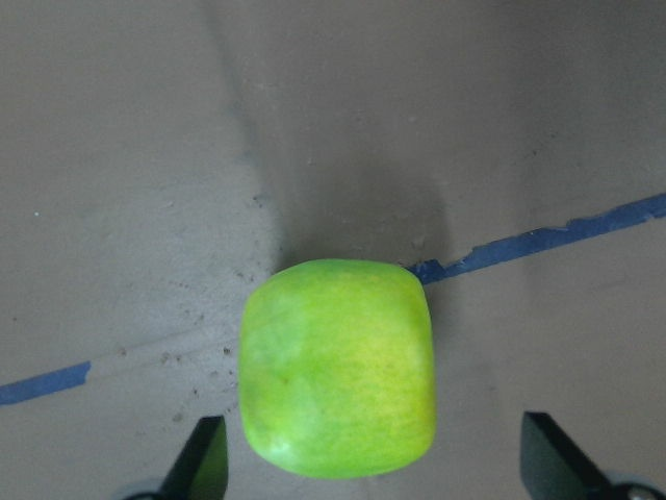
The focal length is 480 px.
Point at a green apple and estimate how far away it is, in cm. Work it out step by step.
Pixel: (336, 372)
Endpoints: (332, 259), (339, 477)
Apparent size = sqrt((339 - 332)**2 + (477 - 259)**2) = 218 px
True size ~ 7.2 cm
Depth = focal length * true size / apparent size = 480 * 7.2 / 218 = 15.9 cm
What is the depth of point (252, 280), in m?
0.214
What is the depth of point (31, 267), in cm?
21.3
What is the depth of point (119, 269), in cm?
21.3
